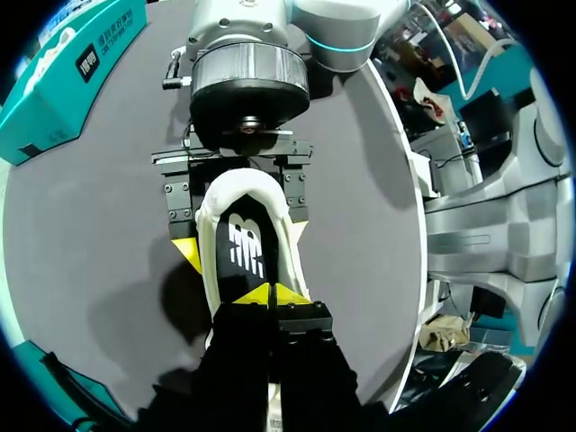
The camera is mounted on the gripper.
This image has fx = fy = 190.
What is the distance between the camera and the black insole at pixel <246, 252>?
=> around 0.164 metres
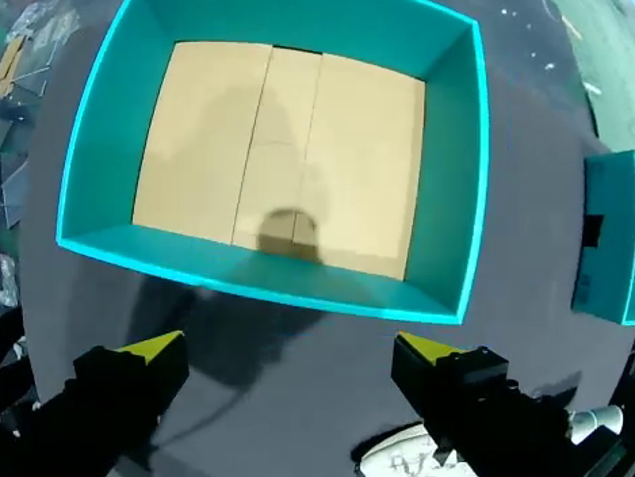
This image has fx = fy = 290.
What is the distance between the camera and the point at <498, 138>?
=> around 0.347 metres
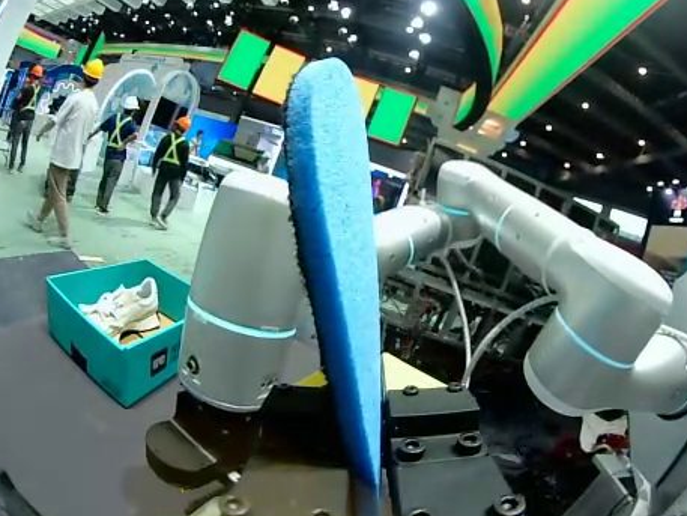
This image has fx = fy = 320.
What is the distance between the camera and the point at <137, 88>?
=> around 3.962 metres
